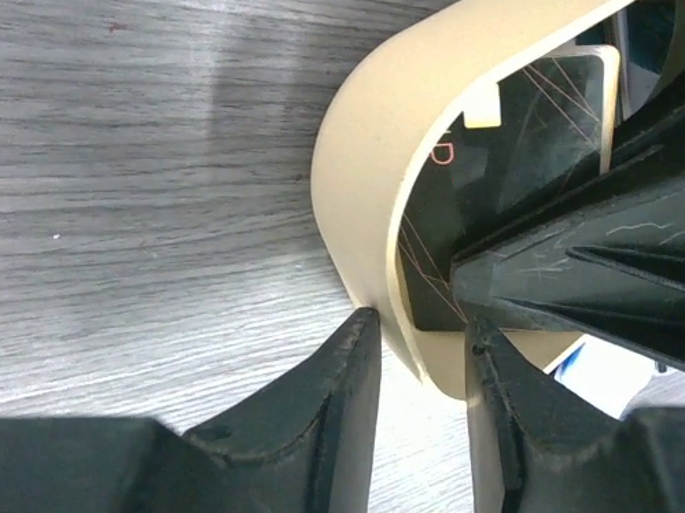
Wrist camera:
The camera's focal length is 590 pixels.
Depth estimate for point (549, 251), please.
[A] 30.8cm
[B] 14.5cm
B
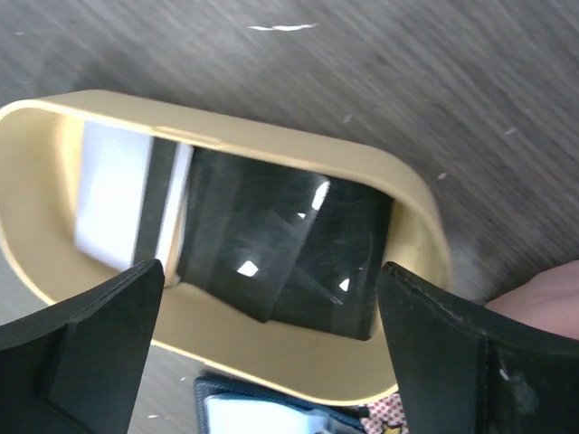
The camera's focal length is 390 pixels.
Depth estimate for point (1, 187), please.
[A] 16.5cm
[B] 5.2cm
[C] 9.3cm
A
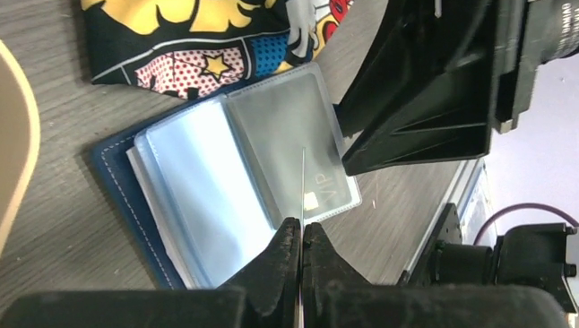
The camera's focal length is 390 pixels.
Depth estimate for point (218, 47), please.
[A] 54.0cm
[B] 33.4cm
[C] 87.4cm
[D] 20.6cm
D
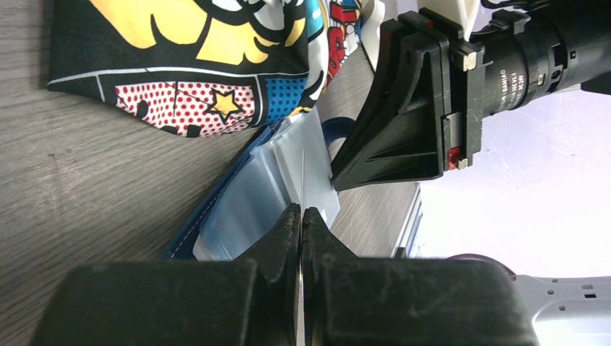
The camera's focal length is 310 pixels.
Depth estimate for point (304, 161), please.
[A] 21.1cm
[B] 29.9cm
A
